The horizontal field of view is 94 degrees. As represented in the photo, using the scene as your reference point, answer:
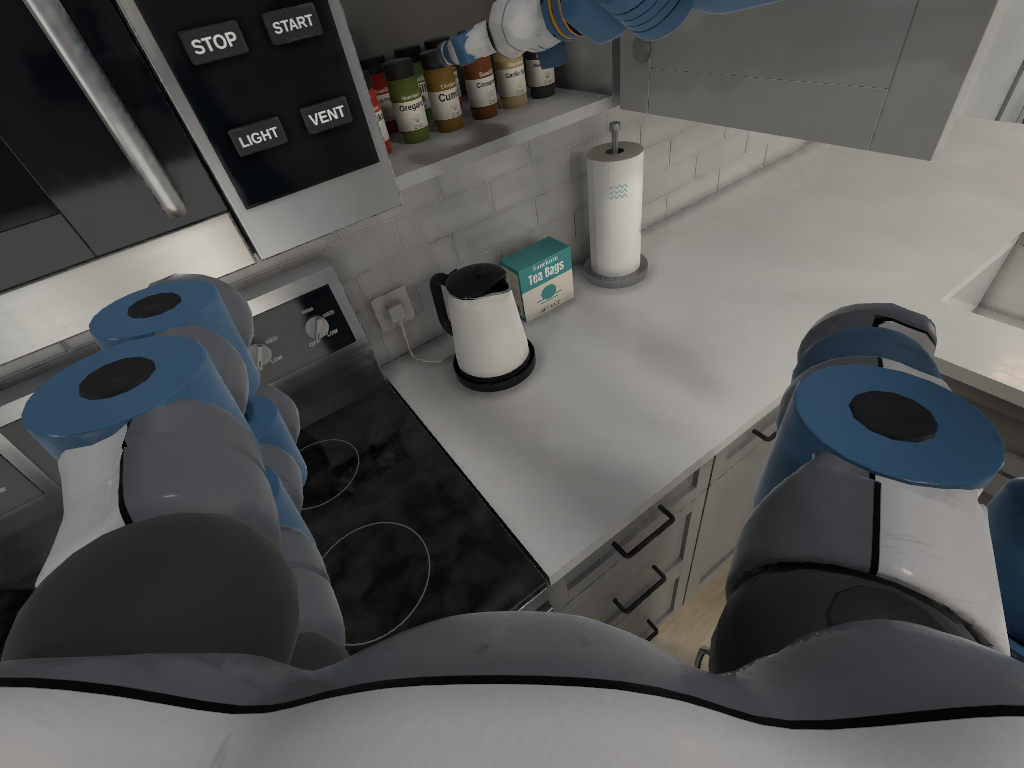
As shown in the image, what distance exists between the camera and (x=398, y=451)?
2.980 feet

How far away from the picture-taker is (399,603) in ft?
2.277

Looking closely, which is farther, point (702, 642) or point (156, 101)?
point (702, 642)

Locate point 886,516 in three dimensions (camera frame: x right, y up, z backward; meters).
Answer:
(0.045, -0.016, -0.058)

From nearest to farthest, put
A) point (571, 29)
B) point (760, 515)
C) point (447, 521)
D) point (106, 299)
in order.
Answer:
point (760, 515) → point (106, 299) → point (571, 29) → point (447, 521)

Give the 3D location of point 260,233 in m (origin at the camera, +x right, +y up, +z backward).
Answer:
(-0.248, 0.149, -0.475)

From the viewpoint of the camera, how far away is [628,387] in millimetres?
951

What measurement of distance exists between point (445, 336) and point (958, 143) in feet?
5.642

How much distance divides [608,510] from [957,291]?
964 mm

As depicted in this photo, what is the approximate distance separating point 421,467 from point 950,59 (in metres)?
0.833

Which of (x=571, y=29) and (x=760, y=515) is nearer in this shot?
(x=760, y=515)

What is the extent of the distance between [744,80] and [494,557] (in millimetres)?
709

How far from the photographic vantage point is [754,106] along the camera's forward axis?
22.84 inches

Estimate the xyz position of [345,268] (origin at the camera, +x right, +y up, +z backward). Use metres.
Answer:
(-0.331, 0.229, -0.956)

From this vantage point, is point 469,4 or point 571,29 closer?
point 571,29

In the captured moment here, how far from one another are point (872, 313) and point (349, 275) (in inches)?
38.59

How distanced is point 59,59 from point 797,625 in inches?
20.82

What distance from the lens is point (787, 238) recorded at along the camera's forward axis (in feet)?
4.127

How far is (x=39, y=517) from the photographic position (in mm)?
785

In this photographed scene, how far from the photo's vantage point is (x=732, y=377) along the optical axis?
92.9 centimetres

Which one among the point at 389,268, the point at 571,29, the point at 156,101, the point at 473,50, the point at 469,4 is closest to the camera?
the point at 156,101

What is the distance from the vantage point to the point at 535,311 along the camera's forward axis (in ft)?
3.793

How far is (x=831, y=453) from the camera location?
0.225ft
